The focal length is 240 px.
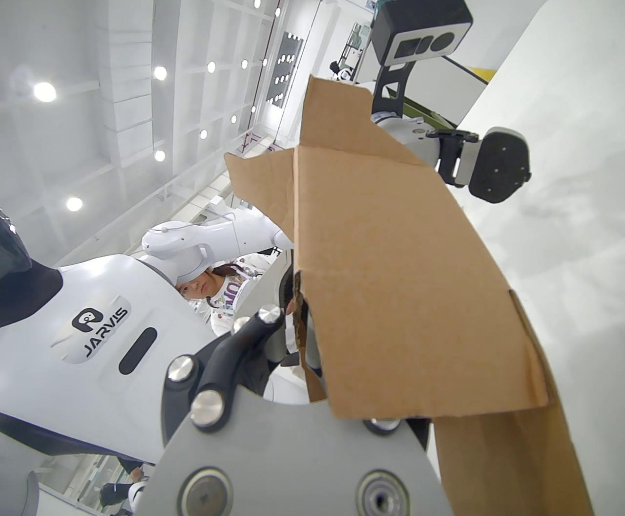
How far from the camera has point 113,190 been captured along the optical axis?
404.7 centimetres

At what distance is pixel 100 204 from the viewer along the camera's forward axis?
12.877ft

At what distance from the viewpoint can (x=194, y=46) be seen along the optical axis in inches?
158.29

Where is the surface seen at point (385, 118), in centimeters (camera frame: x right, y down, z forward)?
(7.8, -12.9, 23.9)

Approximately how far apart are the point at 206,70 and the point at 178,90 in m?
0.701

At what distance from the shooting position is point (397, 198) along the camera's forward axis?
0.099 m

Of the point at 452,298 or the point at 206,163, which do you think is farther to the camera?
the point at 206,163

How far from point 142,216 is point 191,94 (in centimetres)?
263.8

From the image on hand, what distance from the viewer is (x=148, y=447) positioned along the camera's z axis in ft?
0.984

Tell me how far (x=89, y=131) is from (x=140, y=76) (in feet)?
4.085

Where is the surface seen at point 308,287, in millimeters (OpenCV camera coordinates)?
(-1, 13, 70)

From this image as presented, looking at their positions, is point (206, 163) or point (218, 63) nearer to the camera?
point (218, 63)

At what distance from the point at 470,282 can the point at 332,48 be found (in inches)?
247.11

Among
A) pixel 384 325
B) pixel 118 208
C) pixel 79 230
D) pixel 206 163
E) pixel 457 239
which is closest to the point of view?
pixel 384 325

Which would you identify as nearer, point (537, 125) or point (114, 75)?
point (537, 125)

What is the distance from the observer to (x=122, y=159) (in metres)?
4.002

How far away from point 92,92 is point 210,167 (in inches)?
113.02

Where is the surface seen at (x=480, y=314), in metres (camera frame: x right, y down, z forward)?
(0.056, 0.024, 0.073)

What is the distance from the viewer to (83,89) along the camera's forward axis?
3056 millimetres

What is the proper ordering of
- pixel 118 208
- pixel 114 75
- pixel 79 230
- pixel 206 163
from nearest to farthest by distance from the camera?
1. pixel 114 75
2. pixel 79 230
3. pixel 118 208
4. pixel 206 163

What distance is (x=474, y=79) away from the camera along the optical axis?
1047 millimetres

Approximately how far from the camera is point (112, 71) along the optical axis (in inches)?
127.79

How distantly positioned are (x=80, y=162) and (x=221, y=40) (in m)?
3.461
